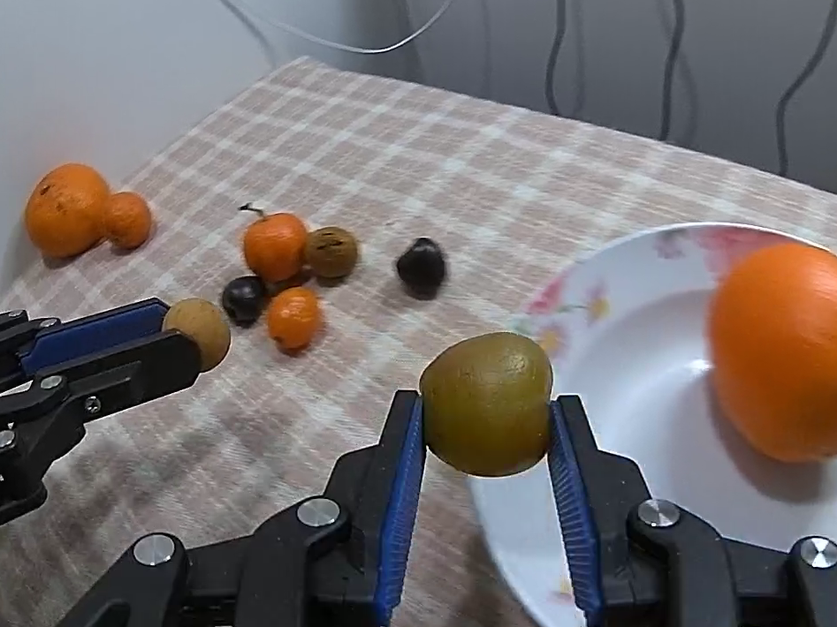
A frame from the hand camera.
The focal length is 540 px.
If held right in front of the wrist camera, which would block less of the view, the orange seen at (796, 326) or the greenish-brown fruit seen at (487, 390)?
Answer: the greenish-brown fruit
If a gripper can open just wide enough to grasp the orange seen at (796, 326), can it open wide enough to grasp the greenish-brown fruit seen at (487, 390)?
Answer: yes
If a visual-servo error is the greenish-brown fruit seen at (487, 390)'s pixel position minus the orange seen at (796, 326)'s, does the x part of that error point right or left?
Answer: left
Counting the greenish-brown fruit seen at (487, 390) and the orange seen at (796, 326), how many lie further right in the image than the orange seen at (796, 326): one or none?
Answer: none
